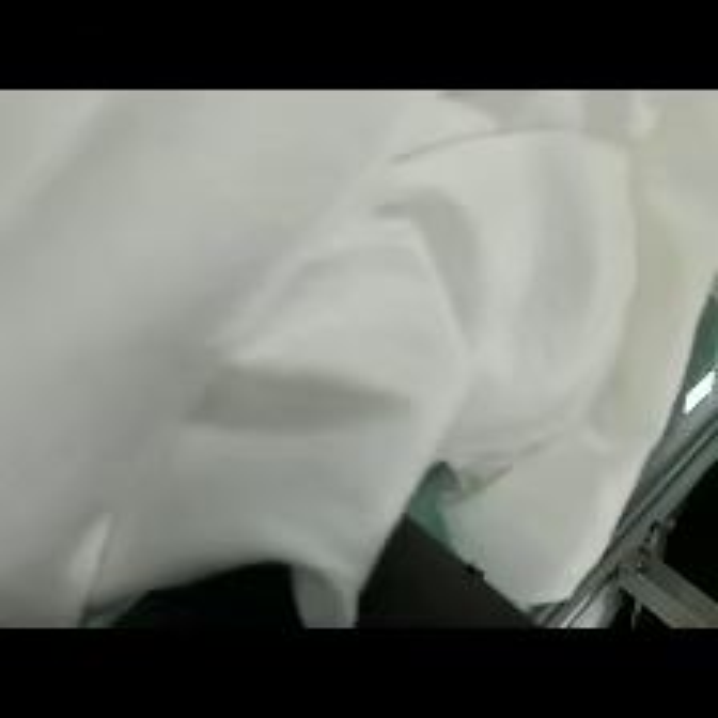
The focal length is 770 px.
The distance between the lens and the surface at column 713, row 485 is 53 centimetres.
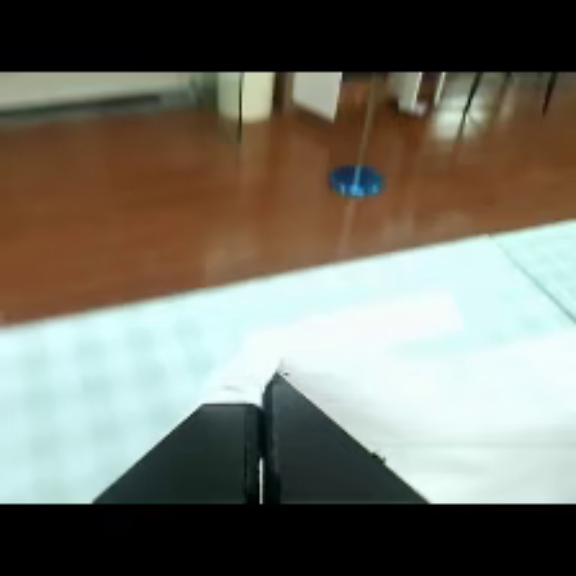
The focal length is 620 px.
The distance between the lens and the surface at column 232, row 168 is 181 centimetres.
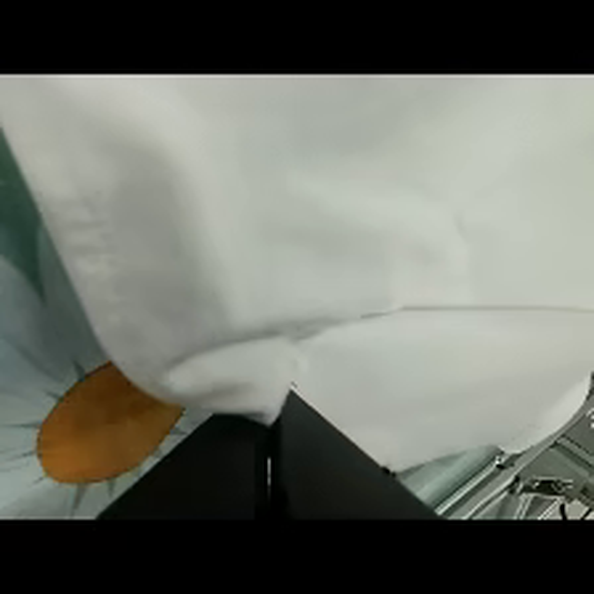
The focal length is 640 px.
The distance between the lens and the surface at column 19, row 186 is 11 centimetres.
